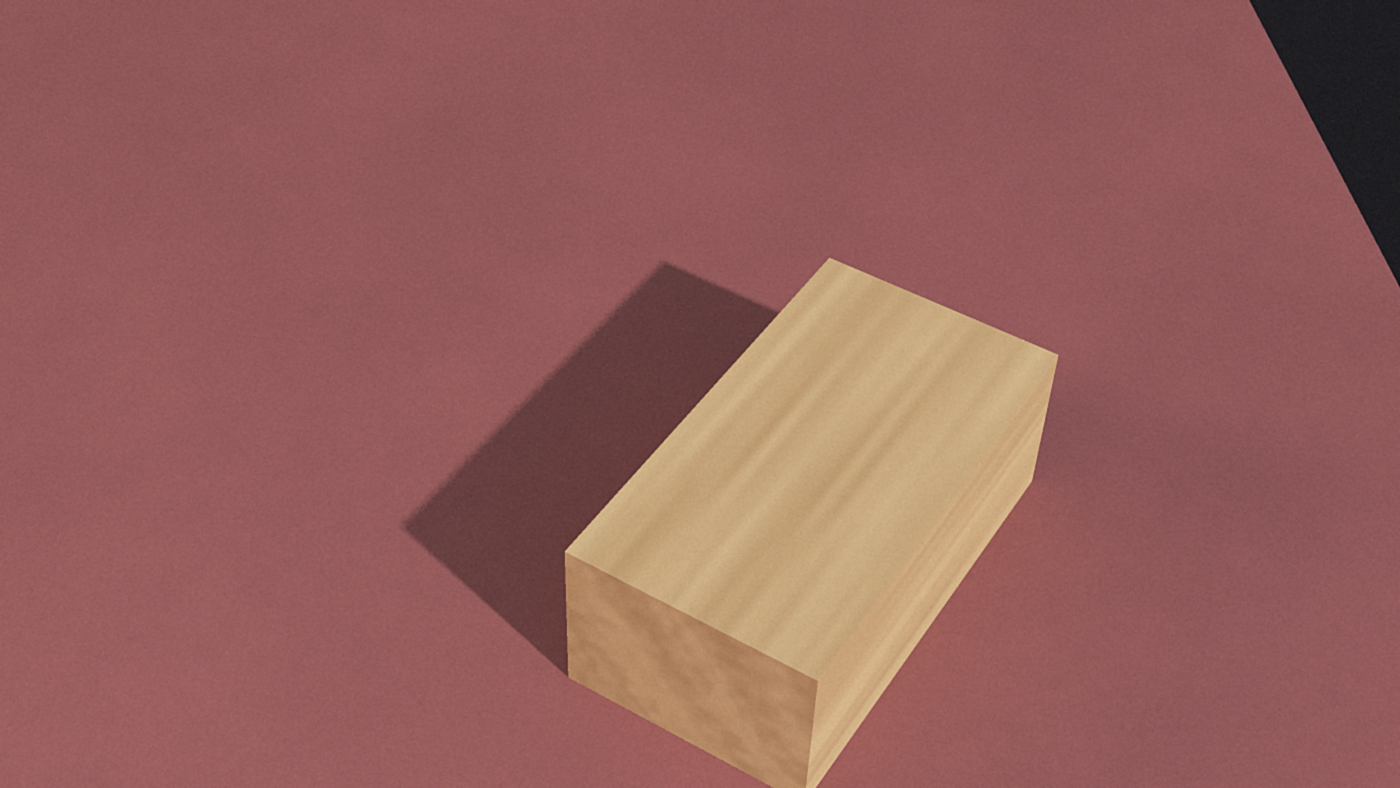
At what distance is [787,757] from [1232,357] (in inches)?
4.23

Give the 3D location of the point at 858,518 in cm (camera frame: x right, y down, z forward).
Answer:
(2.0, 1.5, 25.4)

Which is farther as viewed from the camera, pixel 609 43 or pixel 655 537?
pixel 609 43

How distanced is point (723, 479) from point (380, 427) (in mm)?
64

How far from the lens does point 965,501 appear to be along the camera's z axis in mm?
264

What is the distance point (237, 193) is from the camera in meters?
0.334

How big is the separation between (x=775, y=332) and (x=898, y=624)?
44mm

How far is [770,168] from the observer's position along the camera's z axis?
1.125ft

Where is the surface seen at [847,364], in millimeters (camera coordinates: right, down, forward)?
(20, -4, 274)

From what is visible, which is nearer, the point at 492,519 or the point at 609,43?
the point at 492,519

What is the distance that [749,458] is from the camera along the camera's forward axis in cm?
26.1

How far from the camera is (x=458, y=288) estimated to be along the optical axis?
32.0cm

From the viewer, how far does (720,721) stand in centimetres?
25.3

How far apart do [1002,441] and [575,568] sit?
6.0 cm

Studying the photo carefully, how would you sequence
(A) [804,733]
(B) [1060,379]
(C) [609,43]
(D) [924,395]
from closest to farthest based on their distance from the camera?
1. (A) [804,733]
2. (D) [924,395]
3. (B) [1060,379]
4. (C) [609,43]

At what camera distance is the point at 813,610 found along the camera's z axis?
24.4cm

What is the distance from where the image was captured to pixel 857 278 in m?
0.286
